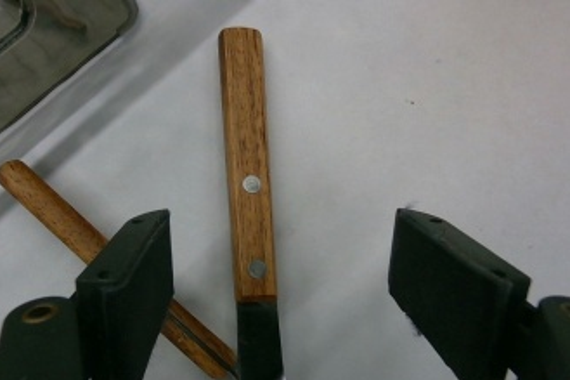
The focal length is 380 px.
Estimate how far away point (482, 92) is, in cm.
14.3
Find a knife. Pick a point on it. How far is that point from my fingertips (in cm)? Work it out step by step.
Where the fingertips would meet: pixel (282, 233), depth ≈ 11.4 cm
Knife: pixel (239, 39), depth ≈ 13.5 cm
Forward = object depth − fingertip depth = 13.5 − 11.4 = 2.1 cm
Right of the fingertips ≈ -1.4 cm
Down from the fingertips ≈ -6.9 cm
Straight-line distance = √(forward² + right² + down²) = √(2.1² + (-1.4)² + (-6.9)²) = 7.3 cm
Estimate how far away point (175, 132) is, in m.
0.14
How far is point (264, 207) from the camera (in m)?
0.12
